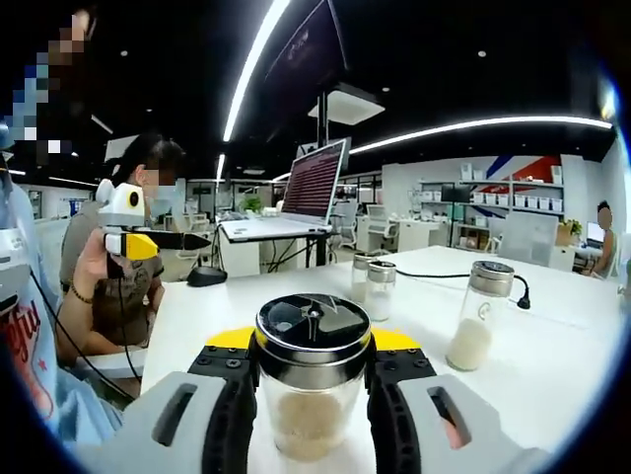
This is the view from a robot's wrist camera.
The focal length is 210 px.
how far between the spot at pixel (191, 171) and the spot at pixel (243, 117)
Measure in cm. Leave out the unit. 218.3
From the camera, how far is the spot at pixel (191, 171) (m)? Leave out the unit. 4.440
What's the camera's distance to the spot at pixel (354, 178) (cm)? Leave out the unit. 568.9
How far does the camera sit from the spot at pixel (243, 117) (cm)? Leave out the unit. 329.1
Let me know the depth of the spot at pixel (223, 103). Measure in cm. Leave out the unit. 269.4
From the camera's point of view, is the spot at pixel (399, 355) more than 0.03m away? yes
